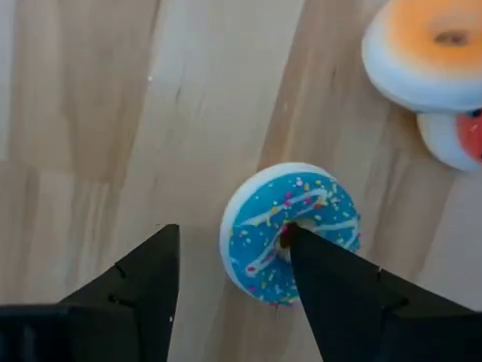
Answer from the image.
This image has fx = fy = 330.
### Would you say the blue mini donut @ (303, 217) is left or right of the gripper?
right

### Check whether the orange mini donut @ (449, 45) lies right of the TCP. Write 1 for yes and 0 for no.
1

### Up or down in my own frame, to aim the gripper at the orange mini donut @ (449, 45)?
up

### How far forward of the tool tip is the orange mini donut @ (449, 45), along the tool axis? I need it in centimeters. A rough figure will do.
approx. 1cm

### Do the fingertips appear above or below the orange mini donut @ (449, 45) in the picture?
below

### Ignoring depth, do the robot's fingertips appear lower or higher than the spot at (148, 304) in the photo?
higher

